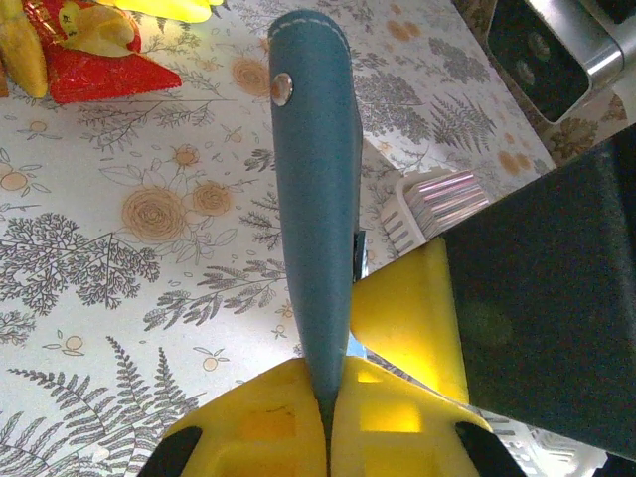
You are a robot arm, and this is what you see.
(1) distance camera the credit cards at [446, 192]
Tell me briefly.
Solution: I'd say 0.33 m.
(2) Length of the straight line joining the credit cards at [446, 192] and the point at [0, 150]? Tell me briefly.
Solution: roughly 0.31 m
(3) How much greater is the camera distance to the point at [210, 379] than to the card holder at [316, 190]? Tell me briefly.
Solution: About 0.15 m.
